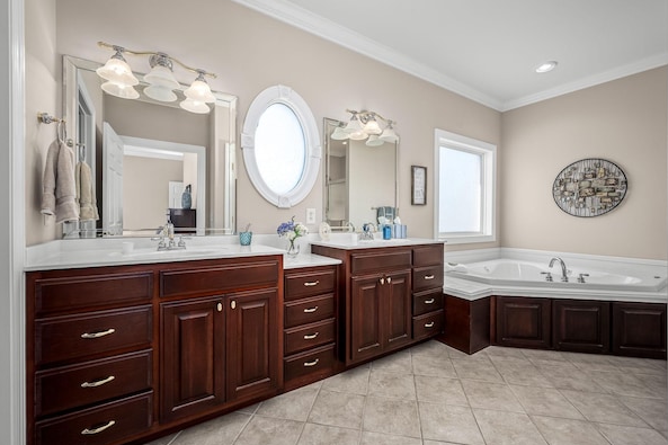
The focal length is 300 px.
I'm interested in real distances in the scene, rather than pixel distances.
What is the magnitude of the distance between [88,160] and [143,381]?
4.27ft

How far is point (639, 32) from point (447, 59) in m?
1.65

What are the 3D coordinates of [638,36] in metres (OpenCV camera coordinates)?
(2.86, -1.75, 2.80)

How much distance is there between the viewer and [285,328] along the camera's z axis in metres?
2.01

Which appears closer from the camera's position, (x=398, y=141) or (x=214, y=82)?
(x=214, y=82)

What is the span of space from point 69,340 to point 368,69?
121 inches

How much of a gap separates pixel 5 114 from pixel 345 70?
241 centimetres

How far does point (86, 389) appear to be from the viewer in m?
1.38

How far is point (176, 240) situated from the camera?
205 cm

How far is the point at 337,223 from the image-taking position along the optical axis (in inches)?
111

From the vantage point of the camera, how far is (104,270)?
141 cm

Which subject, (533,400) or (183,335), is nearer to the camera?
(183,335)

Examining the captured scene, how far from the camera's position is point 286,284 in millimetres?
2010

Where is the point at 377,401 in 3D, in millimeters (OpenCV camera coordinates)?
(286, 1159, 1959)

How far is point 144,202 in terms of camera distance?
200cm

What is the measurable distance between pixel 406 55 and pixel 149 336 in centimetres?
337

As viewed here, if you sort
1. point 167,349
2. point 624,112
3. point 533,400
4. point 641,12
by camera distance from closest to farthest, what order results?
point 167,349 → point 533,400 → point 641,12 → point 624,112

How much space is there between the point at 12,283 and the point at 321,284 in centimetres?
152

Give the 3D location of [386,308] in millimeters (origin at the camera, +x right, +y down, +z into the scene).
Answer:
(429, 691, 2442)

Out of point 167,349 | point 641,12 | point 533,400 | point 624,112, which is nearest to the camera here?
point 167,349

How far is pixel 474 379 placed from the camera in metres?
2.24

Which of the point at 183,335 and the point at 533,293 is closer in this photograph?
the point at 183,335

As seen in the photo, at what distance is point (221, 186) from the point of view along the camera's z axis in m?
2.24
